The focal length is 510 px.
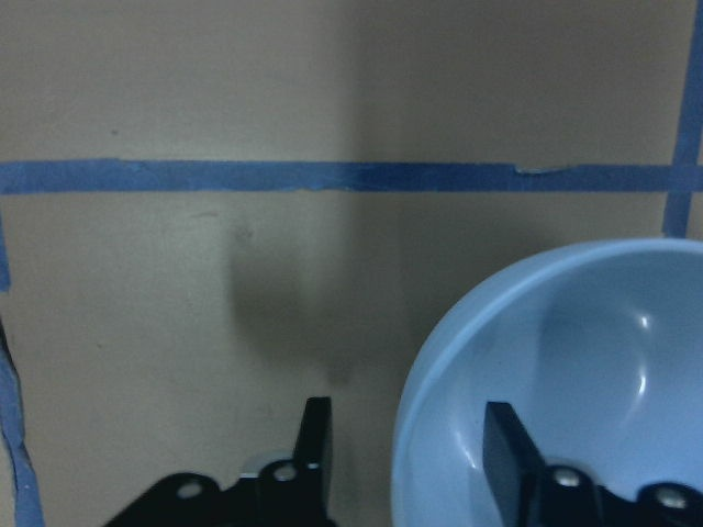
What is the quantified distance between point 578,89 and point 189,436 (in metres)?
0.18

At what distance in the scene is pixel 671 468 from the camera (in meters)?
0.18

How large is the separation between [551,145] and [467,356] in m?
0.08

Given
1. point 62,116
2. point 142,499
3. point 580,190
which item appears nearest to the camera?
point 142,499

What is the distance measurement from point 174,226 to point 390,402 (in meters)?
0.10

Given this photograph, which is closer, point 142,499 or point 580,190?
point 142,499

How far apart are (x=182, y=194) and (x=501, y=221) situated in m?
0.11

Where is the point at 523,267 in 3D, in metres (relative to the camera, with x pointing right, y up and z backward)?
(0.055, -0.001, -0.164)

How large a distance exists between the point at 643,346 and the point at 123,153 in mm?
188

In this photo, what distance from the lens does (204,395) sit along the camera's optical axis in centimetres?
18.1

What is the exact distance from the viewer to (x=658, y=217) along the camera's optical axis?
18.3 cm

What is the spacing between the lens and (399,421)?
155 mm

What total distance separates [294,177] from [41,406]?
11.9 cm

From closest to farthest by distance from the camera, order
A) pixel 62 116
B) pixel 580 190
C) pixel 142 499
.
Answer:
1. pixel 142 499
2. pixel 62 116
3. pixel 580 190

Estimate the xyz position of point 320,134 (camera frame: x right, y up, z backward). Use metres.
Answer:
(-0.011, 0.042, -0.163)

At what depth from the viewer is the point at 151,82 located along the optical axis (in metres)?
0.15

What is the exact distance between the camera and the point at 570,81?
0.550 ft

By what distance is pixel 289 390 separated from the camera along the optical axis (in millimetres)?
184

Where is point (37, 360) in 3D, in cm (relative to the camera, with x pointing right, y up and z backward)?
(-10.7, -3.2, -17.2)

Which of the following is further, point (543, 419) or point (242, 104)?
point (543, 419)

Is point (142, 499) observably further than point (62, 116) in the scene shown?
No

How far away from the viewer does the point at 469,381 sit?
0.18 m

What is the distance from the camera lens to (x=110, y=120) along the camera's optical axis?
15.6 centimetres
